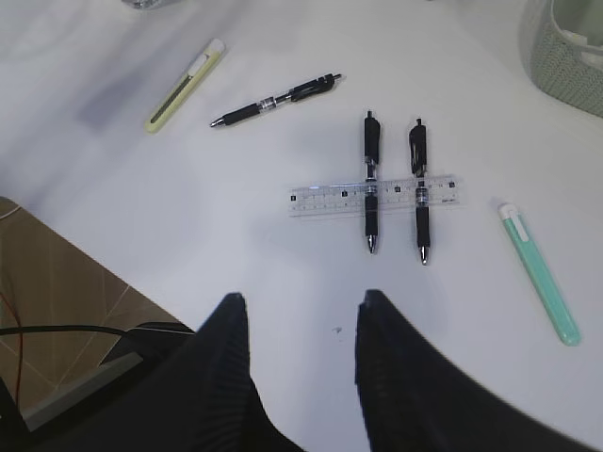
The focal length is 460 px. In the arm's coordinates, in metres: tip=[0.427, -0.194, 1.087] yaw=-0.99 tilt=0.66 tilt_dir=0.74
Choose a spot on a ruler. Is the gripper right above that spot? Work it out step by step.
Ruler: pixel (395, 195)
Where the gripper would land: (334, 311)
Offset right in the image ~ 0.061 m
Offset up in the image ~ 0.107 m
Image right, in the arm's axes = (cos(yaw), sin(yaw)) = (cos(-0.99), sin(-0.99)) = (0.549, -0.836)
Image up, in the arm's axes = (-sin(yaw), cos(yaw)) = (0.836, 0.549)
Move = offset right * image right + offset up * image up = 0.061 * (0.549, -0.836) + 0.107 * (0.836, 0.549) = (0.123, 0.008) m
New position = tip + move = (0.427, -0.194) + (0.123, 0.008) = (0.550, -0.186) m
Length of the move = sqrt(0.123**2 + 0.008**2) = 0.123 m
Lined up (within 0.02 m)? 0.123 >= 0.02, so no
